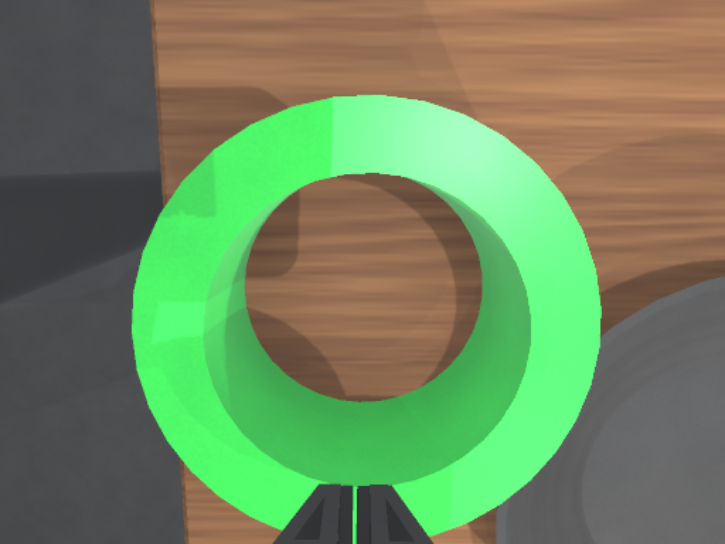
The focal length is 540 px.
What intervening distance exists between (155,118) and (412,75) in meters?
0.857

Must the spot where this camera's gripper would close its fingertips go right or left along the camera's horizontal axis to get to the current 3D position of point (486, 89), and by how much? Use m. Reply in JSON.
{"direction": "right", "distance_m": 0.038}

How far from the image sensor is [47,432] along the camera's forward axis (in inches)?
40.05

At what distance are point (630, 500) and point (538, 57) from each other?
5.86 inches

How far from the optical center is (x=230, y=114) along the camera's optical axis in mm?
160

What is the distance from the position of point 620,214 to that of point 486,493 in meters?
0.095

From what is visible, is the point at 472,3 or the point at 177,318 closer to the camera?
the point at 177,318

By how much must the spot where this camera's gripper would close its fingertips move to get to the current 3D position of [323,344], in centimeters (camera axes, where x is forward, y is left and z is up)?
(7.8, 1.1, 2.0)

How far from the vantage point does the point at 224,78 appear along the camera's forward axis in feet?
0.518

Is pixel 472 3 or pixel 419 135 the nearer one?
pixel 419 135

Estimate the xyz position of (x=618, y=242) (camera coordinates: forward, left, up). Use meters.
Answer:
(0.169, -0.081, 0.009)

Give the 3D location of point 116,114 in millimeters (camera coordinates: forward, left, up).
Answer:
(905, 414, 266)

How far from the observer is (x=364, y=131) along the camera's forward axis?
0.115 meters

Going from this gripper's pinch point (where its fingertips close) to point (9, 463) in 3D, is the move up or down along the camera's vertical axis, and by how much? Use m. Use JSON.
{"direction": "down", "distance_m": 0.324}

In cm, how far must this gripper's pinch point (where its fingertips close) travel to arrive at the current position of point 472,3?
13.8

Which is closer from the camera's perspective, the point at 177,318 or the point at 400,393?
the point at 177,318

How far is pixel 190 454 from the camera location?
12.9 cm

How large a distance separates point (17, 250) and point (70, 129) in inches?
26.30

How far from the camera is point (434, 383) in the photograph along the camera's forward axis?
0.175 meters

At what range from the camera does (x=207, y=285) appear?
0.397ft

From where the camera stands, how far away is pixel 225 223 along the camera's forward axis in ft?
0.388

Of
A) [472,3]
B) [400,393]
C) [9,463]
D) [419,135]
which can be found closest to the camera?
[419,135]

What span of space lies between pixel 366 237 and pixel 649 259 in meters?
0.090

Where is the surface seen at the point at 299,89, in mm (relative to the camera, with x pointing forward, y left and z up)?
(159, 19, 54)

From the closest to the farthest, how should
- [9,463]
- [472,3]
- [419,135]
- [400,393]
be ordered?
[419,135]
[472,3]
[400,393]
[9,463]

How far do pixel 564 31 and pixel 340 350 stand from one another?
0.118 meters

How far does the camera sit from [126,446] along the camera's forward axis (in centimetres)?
102.6
